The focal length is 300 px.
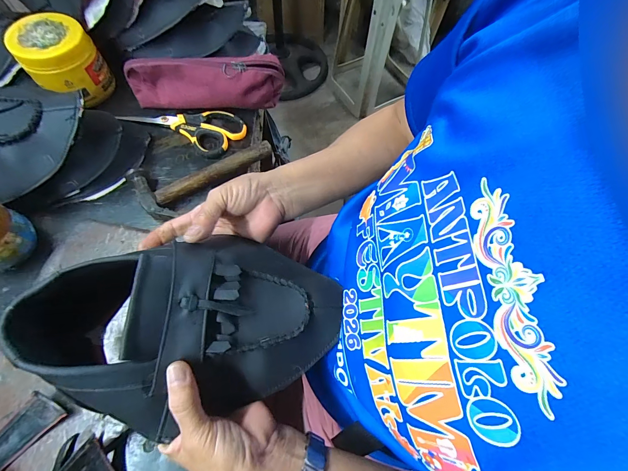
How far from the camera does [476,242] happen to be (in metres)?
0.171

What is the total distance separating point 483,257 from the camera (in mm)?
166

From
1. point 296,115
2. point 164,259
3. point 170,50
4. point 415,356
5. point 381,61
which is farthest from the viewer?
point 296,115

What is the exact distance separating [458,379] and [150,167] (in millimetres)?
450

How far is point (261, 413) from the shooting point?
0.263 metres

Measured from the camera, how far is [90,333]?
28.6cm

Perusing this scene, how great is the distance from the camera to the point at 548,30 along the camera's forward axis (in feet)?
0.480

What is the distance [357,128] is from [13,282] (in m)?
0.451

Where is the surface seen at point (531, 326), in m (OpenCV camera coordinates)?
(0.104, 0.044, 0.144)

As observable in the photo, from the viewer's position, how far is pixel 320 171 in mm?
341

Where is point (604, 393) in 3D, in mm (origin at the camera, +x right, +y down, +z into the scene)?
(115, 63, 119)

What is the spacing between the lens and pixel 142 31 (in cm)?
45.6

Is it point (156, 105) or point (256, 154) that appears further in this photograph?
point (156, 105)

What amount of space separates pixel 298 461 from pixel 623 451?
8.35 inches

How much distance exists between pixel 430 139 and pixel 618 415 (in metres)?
0.170

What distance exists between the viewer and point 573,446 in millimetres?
126

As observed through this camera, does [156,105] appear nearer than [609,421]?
No

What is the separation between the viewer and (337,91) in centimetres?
151.0

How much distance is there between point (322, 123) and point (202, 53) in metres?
0.992

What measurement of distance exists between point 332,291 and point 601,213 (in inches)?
8.35

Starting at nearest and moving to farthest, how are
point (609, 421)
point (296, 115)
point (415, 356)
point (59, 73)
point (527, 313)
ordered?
point (609, 421) → point (527, 313) → point (415, 356) → point (59, 73) → point (296, 115)

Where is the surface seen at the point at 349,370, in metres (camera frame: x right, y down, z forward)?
(0.029, 0.110, 0.246)

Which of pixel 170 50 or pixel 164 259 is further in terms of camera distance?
pixel 170 50
